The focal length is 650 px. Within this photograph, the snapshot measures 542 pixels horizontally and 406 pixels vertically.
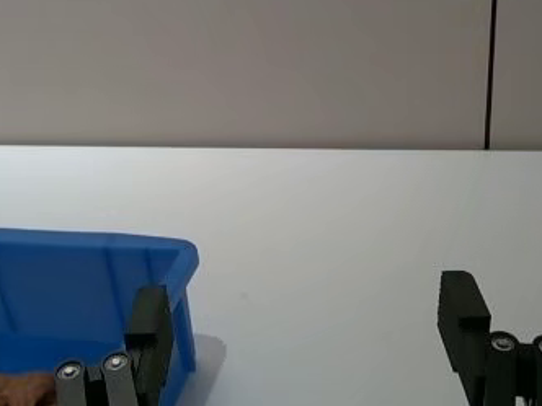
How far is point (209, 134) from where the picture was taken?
63.6cm

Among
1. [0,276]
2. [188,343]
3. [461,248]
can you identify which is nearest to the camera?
[188,343]

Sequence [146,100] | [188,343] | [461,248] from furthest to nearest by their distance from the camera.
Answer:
[146,100], [461,248], [188,343]

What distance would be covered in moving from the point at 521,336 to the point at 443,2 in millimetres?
291

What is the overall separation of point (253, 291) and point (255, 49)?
0.250m

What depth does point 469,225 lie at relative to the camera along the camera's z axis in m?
0.472

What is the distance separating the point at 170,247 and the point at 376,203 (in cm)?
21.4

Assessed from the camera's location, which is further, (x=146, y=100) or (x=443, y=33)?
(x=146, y=100)

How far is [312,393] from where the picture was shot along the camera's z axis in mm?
350

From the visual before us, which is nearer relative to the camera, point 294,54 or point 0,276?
point 0,276

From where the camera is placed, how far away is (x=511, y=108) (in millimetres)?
563

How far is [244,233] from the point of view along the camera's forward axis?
0.491m

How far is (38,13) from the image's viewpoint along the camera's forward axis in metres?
0.602

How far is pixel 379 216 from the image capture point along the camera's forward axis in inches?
19.58

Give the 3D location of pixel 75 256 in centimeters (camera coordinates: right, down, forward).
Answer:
(-10.8, 2.9, 36.5)

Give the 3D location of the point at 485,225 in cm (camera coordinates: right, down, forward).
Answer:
(15.7, 1.6, 47.0)

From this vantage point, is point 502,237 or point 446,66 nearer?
point 502,237

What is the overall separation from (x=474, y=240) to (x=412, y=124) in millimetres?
167

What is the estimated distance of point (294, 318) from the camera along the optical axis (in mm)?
402

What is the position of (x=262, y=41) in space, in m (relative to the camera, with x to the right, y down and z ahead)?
(-0.008, -0.148, 0.576)

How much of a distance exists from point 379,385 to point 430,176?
0.240 m

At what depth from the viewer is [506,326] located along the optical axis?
1.239 ft

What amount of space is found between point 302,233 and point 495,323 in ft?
0.511
